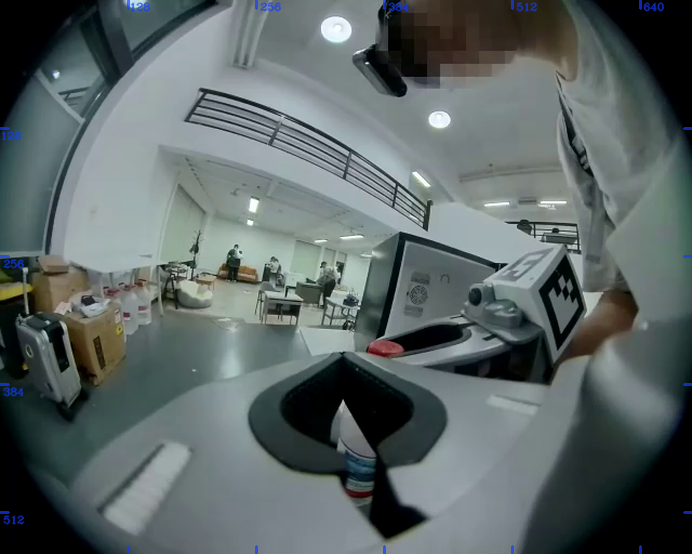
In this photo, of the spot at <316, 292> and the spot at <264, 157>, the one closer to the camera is the spot at <264, 157>.
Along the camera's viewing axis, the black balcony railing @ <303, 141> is 2.49m out.
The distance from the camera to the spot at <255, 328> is 2.31m.
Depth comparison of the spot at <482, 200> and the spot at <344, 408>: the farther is the spot at <482, 200>.
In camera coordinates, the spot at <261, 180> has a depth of 2.87m.
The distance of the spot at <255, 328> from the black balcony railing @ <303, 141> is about 3.37m.
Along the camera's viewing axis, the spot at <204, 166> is 2.32m out.
